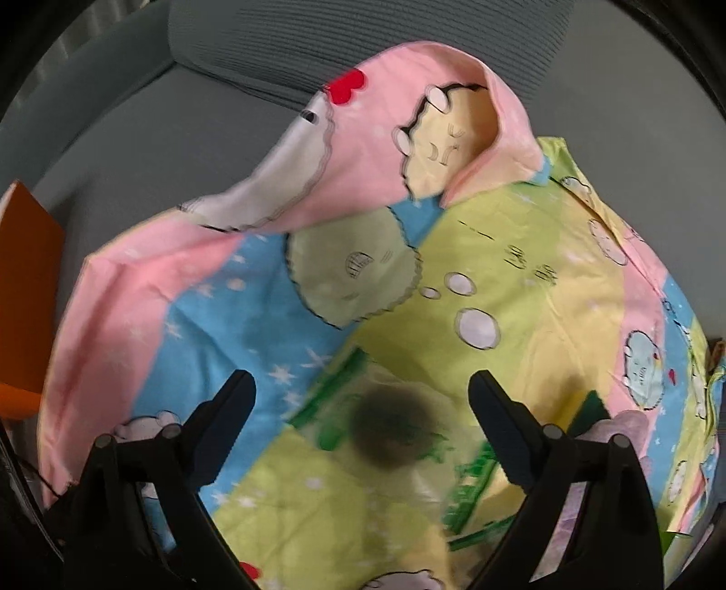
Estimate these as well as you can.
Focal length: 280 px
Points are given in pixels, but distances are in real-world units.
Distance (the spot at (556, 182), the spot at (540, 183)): 5.5 cm
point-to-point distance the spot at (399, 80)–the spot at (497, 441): 20.9 cm
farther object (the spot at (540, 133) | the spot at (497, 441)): the spot at (540, 133)
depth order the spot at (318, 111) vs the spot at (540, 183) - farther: the spot at (540, 183)
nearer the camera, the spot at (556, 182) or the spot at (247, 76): the spot at (247, 76)
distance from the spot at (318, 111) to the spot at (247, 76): 24.2 cm
